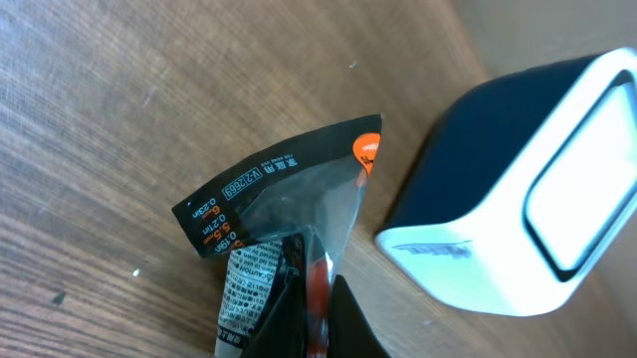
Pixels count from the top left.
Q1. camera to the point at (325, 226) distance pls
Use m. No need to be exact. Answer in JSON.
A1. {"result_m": 0.10}

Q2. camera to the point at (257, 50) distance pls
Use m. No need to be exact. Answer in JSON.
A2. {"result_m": 0.13}

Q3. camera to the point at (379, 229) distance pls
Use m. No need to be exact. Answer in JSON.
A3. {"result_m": 0.17}

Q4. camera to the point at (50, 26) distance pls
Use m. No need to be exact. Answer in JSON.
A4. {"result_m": 0.10}

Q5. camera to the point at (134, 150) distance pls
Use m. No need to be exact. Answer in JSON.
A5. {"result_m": 0.11}

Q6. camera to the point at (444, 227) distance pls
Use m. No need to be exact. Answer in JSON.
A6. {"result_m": 0.13}

